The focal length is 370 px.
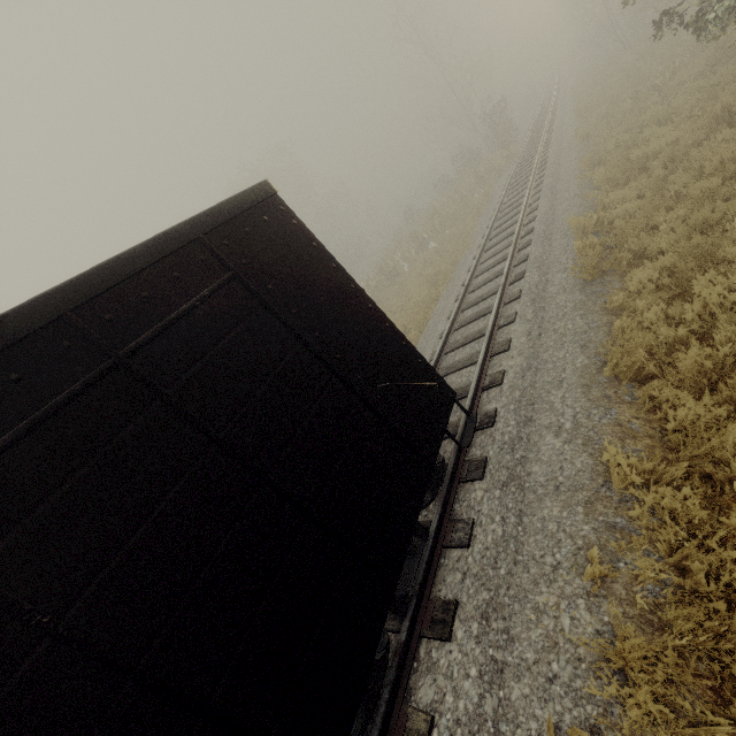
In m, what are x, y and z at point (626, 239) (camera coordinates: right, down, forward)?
(5.68, -2.82, 8.10)

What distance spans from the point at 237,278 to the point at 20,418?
1.93 m

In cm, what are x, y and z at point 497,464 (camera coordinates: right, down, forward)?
(189, 140, 538)

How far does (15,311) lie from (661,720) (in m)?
5.32

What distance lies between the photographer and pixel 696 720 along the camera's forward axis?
2676mm

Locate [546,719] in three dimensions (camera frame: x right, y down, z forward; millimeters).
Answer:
(1486, 2920, 3059)

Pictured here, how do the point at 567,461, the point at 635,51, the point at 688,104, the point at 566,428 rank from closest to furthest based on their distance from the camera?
the point at 567,461 → the point at 566,428 → the point at 688,104 → the point at 635,51

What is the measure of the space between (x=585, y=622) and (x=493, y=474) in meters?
2.08

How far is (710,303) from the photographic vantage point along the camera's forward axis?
5.01 meters

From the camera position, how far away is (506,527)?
15.0ft

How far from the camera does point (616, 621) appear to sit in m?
3.02

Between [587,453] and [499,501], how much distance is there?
4.14ft

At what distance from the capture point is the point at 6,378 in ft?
7.23

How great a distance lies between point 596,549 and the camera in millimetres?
3654

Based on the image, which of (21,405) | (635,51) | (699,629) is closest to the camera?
(21,405)

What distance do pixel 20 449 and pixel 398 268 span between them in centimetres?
2481

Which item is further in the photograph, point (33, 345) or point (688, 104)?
point (688, 104)

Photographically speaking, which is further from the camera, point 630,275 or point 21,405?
point 630,275

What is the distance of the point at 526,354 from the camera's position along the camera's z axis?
7.00 m

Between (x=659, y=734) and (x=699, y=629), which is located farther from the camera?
(x=699, y=629)

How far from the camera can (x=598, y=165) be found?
13109mm

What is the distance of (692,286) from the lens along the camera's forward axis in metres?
5.30
